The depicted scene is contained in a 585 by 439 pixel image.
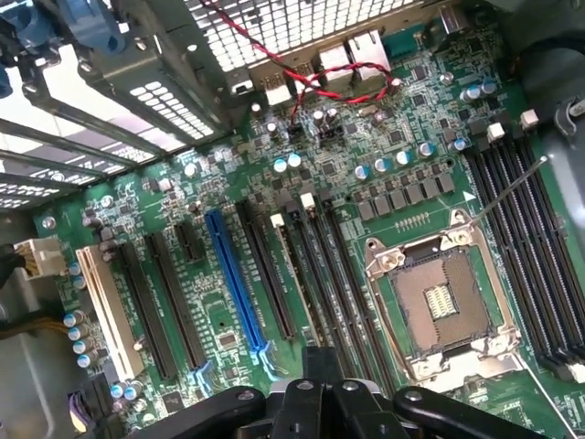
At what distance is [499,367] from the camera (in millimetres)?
212

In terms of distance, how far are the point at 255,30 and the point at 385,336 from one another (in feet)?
0.609

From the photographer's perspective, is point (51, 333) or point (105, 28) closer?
point (105, 28)

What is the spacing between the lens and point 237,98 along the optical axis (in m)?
0.216

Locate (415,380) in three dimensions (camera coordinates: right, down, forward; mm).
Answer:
(76, 97, 220)

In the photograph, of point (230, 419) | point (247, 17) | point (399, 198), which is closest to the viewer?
point (230, 419)

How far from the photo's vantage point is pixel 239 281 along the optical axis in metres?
0.218

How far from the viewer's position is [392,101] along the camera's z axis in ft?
0.736

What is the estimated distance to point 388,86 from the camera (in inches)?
8.61

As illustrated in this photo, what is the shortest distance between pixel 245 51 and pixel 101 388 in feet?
0.715

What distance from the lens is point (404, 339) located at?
0.224 metres

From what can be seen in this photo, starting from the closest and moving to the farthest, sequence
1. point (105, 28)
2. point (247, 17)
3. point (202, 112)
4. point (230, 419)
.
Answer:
point (230, 419) < point (105, 28) < point (247, 17) < point (202, 112)

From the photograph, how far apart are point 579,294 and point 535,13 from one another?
164mm

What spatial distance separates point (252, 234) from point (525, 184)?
0.169 m

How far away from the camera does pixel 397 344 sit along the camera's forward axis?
8.81 inches

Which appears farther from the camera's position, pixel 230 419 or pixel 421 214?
pixel 421 214

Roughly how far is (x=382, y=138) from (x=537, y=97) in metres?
0.093

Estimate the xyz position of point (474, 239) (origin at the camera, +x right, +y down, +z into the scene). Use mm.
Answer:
(113, 10, 221)

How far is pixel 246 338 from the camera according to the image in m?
0.220

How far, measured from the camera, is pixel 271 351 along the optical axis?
9.01 inches

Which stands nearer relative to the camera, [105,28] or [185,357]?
[105,28]

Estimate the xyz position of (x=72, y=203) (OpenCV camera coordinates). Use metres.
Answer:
(-0.144, -0.013, 0.234)

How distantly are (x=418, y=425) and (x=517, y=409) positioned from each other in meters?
0.184
